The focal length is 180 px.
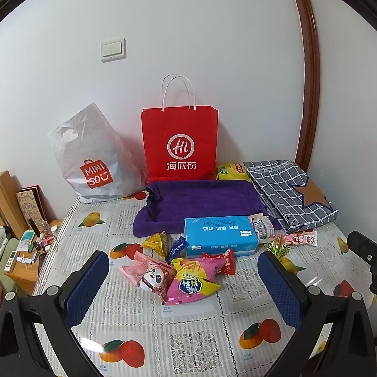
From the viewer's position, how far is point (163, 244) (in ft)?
1.17

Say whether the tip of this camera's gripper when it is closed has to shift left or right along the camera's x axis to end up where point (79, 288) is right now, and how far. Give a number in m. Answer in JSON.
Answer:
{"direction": "left", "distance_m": 0.050}

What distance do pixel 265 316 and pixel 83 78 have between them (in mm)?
849

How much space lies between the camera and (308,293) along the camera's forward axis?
0.192 ft

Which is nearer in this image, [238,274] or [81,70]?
[238,274]

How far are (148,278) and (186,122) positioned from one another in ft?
1.38

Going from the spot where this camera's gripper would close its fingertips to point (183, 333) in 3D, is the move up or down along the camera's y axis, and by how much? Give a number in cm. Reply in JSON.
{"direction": "down", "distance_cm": 19.8}

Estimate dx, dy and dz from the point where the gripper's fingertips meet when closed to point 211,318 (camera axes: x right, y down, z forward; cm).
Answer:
(4.6, 18.2, 12.2)

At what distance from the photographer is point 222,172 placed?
0.63m

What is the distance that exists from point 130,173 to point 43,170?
46.9cm

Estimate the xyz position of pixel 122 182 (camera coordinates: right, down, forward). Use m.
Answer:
(-0.205, -0.021, 0.533)

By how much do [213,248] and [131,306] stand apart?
20.0 cm

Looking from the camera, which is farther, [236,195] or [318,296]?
[236,195]

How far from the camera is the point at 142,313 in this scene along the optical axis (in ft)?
0.83

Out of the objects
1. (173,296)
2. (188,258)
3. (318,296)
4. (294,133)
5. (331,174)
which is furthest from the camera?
(294,133)

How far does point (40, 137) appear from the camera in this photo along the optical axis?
1.746 feet

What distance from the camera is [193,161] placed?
569 mm

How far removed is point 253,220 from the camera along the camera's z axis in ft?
1.35

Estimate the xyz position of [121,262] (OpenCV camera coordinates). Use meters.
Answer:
(-0.151, 0.164, 0.354)

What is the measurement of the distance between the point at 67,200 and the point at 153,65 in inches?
26.80

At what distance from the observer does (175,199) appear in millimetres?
563

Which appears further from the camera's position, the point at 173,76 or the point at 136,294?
the point at 173,76

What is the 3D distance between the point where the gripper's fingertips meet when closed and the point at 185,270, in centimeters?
18.0

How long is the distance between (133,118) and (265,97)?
51.3 cm

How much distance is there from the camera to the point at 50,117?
0.51 m

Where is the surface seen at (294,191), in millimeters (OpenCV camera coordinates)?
(387, 4, 566)

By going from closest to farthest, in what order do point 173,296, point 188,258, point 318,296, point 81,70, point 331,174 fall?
point 318,296
point 173,296
point 188,258
point 81,70
point 331,174
